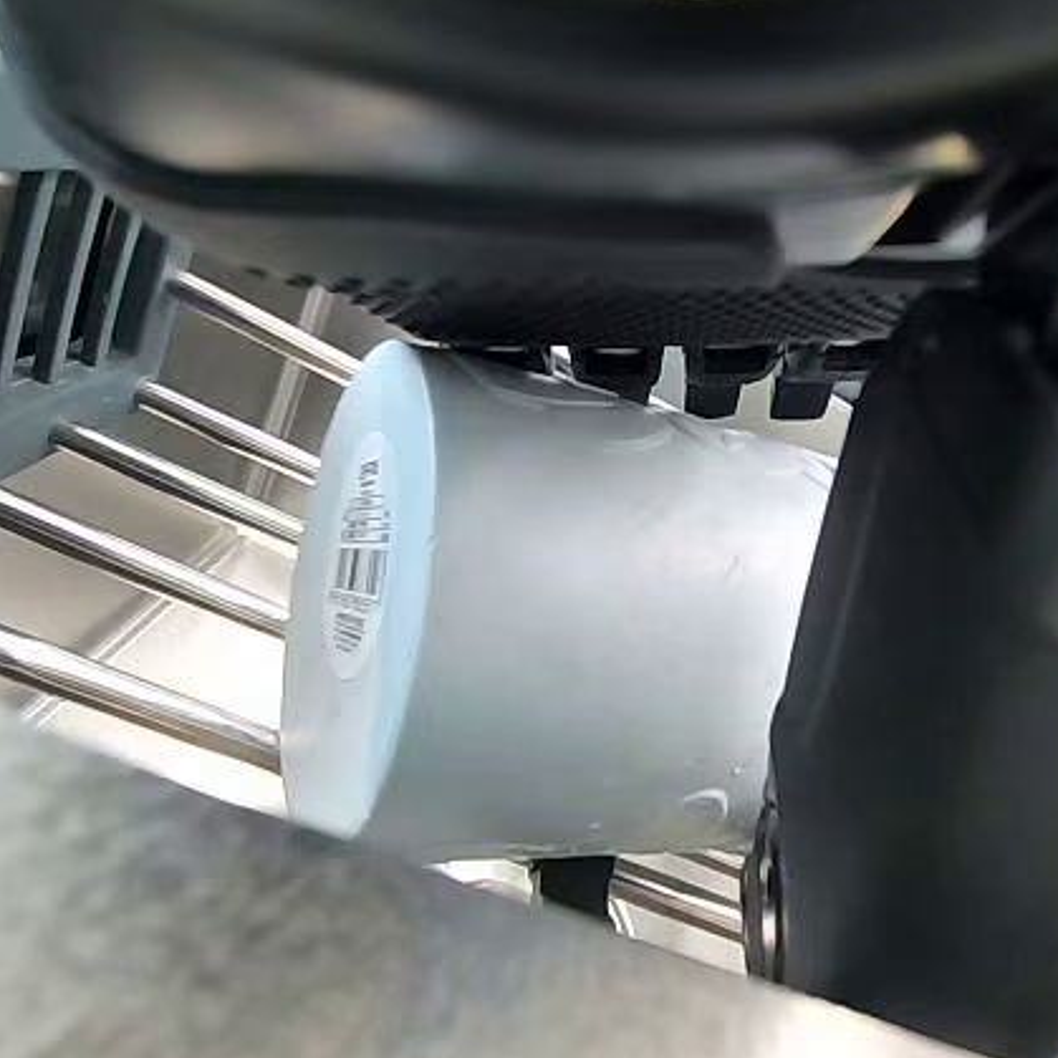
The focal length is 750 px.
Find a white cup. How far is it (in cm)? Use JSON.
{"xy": [554, 640], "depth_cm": 7.5}
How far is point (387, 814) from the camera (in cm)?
7.6
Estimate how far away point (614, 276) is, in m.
0.062
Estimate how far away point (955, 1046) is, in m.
0.065
